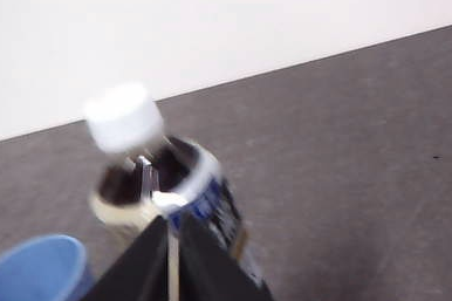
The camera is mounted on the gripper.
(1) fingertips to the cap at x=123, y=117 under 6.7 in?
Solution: Yes.
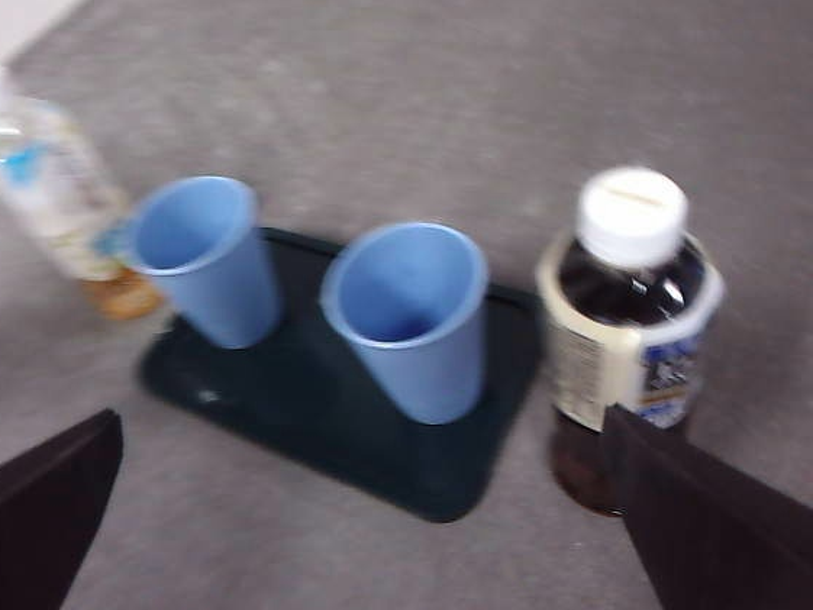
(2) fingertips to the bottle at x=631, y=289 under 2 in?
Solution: No.
